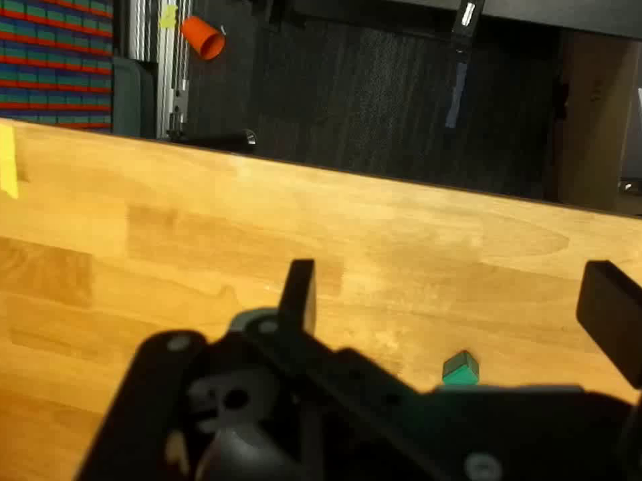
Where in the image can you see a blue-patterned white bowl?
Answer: not in the image
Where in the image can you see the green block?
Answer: (461,368)
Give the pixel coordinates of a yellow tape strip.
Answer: (8,161)
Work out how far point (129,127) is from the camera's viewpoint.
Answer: 1.37 m
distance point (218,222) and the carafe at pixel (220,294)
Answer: not found
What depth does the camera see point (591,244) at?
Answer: 0.47 m
